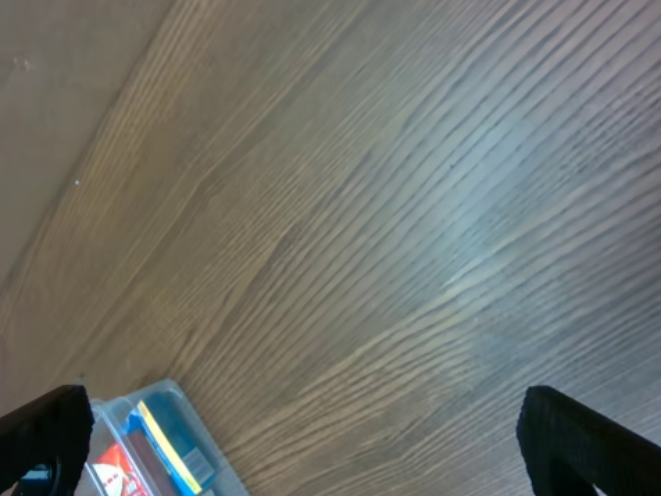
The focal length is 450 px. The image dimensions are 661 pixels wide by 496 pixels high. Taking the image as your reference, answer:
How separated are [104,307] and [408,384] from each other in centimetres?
36.9

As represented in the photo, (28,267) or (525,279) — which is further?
(28,267)

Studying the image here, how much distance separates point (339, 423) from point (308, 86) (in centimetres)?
29.6

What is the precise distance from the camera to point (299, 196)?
39.7 cm

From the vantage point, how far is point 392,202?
363 millimetres

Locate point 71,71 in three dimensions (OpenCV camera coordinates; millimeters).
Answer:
(-256, -175, 424)

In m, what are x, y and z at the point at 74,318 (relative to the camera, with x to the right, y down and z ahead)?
(-0.327, 0.090, 0.551)

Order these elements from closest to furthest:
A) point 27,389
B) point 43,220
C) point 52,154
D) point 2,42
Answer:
1. point 2,42
2. point 52,154
3. point 43,220
4. point 27,389

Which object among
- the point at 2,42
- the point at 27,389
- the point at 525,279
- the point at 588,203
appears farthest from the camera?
the point at 27,389

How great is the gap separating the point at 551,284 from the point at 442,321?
0.082 metres

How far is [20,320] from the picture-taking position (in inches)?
23.81

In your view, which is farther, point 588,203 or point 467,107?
point 467,107

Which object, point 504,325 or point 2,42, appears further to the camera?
point 2,42

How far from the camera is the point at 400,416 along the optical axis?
14.99 inches

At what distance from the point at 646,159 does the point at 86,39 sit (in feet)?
1.525

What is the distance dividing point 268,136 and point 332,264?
0.128 metres

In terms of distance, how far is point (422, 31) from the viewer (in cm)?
33.7

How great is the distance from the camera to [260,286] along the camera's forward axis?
0.425 m

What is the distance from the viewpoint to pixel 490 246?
1.102ft

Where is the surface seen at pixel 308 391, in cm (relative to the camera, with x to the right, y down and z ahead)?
(-2.0, 13.2, 41.6)

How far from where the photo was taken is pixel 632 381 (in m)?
0.309

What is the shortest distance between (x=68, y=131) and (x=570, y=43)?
0.479 metres

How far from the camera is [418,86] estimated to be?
1.127 ft
